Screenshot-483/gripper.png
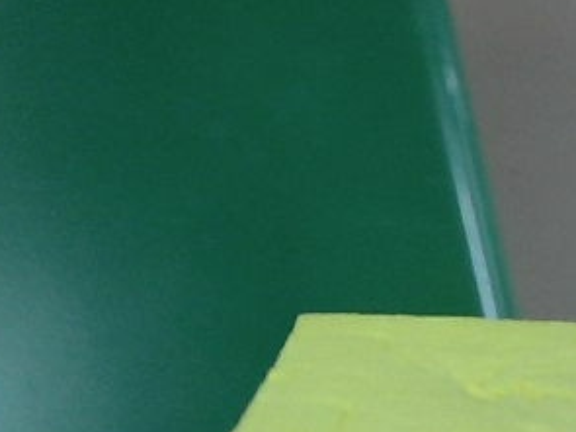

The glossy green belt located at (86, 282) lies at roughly 24 cm from the camera.
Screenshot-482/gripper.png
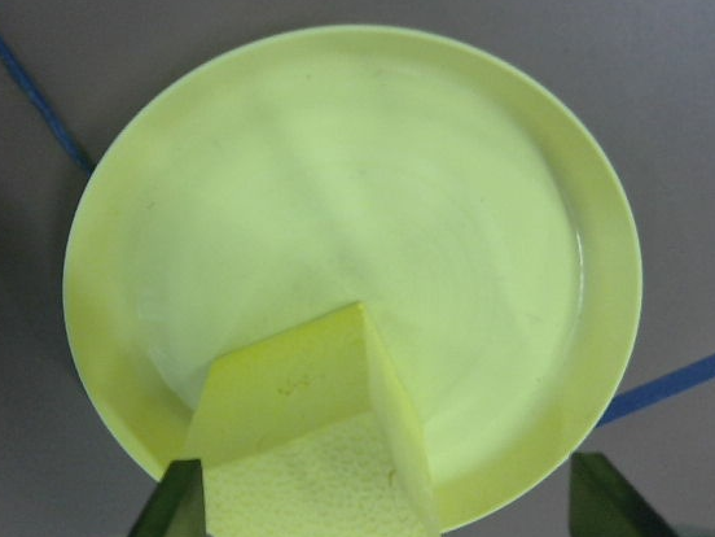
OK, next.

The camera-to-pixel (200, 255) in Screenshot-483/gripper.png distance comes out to 24 cm.
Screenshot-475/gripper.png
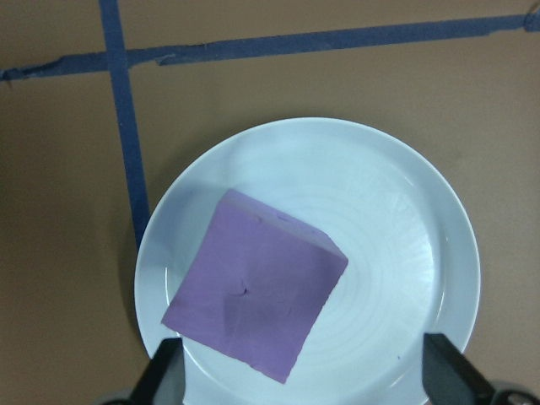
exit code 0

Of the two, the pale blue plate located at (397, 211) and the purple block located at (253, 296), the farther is the pale blue plate.
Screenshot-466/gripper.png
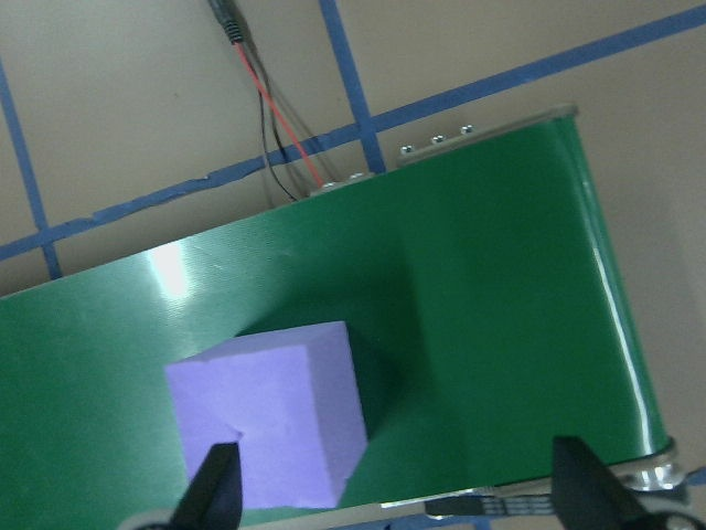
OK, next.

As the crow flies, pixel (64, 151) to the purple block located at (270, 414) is 27 cm.
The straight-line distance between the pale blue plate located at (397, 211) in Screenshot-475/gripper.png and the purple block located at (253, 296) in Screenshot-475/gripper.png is 11 cm.
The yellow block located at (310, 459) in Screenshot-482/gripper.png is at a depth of 17 cm.
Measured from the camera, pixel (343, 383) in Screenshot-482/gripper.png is 19 cm away.
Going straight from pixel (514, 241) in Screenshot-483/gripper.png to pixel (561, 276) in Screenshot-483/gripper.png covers 2 cm.
